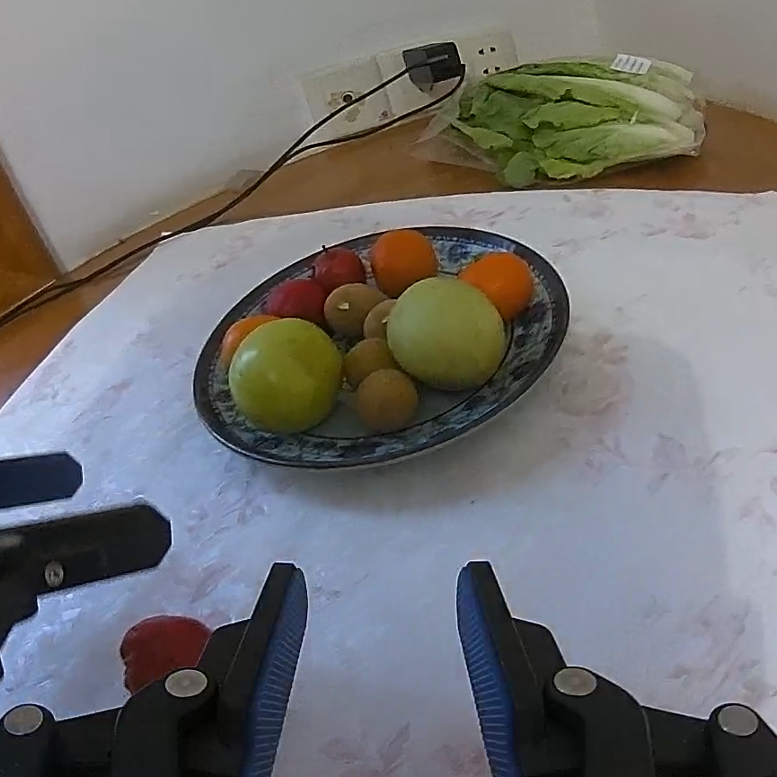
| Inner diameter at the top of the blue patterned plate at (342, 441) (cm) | 16 centimeters |
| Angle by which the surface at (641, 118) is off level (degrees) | 34 degrees |
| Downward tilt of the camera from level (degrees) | 39 degrees |
